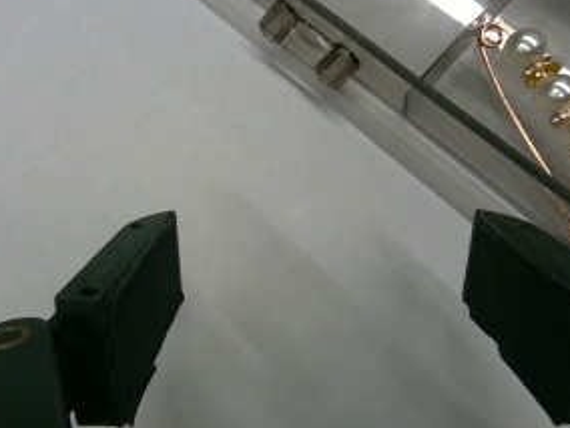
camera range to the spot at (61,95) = 144 millimetres.
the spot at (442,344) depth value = 117 millimetres.
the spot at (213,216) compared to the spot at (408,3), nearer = The spot at (213,216).
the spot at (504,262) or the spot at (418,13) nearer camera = The spot at (504,262).
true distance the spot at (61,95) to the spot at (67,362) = 109 millimetres.
